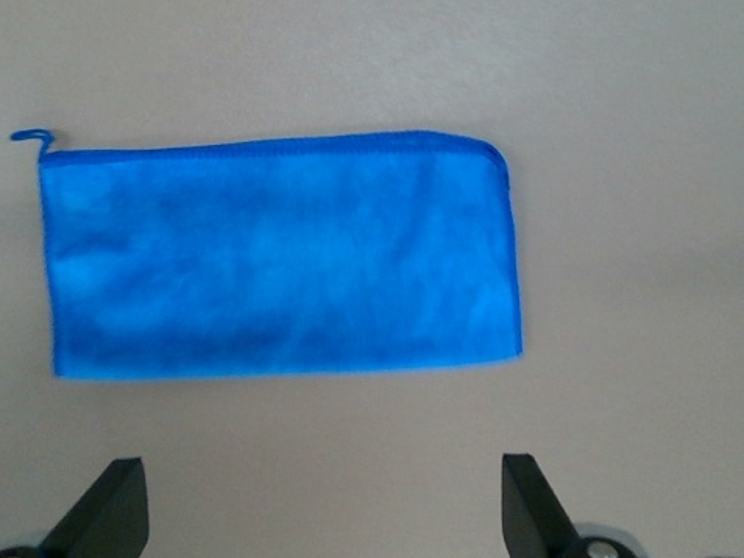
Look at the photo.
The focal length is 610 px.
(1) What's the along-axis gap between the gripper tips and the blue towel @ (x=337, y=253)? No need to be exact.
Solution: About 22 cm
(2) How far should the fingers shift up or down, in the wrist frame, to be in line with the blue towel? No need to be exact.
Solution: 3 cm up
